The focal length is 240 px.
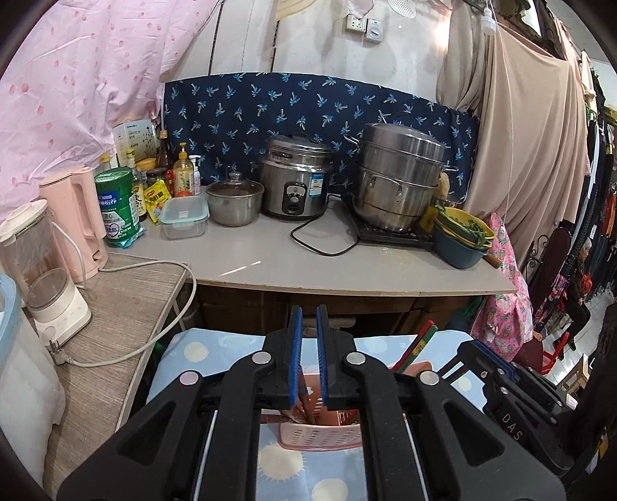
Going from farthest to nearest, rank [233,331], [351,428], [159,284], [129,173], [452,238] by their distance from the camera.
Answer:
[233,331]
[452,238]
[129,173]
[159,284]
[351,428]

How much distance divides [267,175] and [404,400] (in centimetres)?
74.0

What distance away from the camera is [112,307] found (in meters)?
0.327

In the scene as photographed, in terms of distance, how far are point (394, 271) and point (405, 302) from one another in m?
0.188

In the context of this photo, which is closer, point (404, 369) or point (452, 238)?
point (404, 369)

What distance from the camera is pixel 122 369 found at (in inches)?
9.40

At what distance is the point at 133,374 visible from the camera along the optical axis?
0.240m

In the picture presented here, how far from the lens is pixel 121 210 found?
1.569 ft

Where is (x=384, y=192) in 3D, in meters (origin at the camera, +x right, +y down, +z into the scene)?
(0.221, -0.169, 0.659)

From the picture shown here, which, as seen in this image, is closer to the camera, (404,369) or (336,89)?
(404,369)

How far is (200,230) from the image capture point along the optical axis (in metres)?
0.627

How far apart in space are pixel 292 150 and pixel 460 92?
35.63 inches

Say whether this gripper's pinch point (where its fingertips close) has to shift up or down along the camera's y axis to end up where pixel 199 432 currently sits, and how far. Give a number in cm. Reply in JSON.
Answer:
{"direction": "down", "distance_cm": 1.8}

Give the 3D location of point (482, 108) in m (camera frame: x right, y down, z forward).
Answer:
(0.805, -0.658, 0.728)

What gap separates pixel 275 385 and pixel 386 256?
66.0cm

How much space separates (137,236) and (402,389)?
733 millimetres

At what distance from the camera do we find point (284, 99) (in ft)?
2.612

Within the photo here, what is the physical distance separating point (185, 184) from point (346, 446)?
88.7 centimetres

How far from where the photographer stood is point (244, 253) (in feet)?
1.956

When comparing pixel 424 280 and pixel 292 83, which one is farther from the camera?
pixel 292 83

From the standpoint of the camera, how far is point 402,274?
611 mm

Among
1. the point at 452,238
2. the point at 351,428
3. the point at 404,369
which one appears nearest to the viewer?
the point at 351,428

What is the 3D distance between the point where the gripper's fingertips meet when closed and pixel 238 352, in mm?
326

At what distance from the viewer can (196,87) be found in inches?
28.74

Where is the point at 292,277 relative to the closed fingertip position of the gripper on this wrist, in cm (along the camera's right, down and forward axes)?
(-3.7, 2.9, 41.3)

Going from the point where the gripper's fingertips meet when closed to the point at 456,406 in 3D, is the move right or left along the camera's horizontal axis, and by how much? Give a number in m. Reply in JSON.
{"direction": "right", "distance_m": 0.043}

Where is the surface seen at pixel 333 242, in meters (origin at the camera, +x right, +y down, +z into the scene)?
(0.073, -0.021, 0.709)
